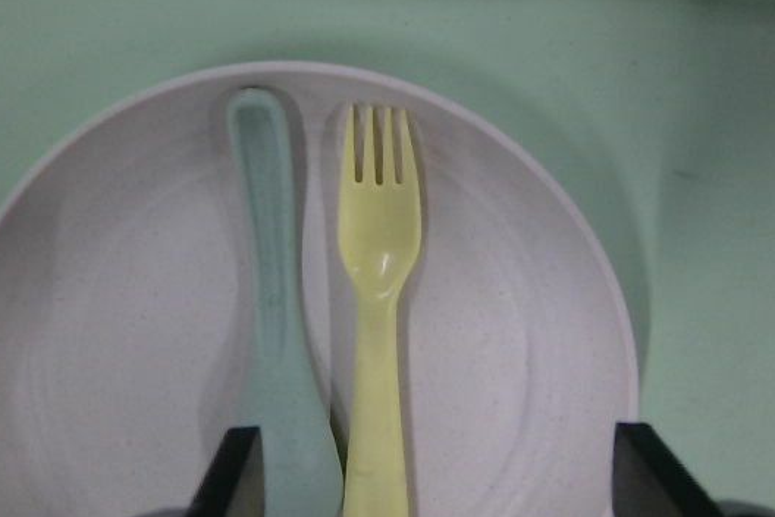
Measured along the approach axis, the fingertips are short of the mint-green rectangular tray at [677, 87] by 6.2 cm.
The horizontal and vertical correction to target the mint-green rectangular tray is 7.9 cm to the right and 8.8 cm up.
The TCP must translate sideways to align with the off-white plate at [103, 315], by 10.1 cm to the left.
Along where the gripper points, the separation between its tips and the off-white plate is 5.8 cm.
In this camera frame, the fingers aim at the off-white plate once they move up.
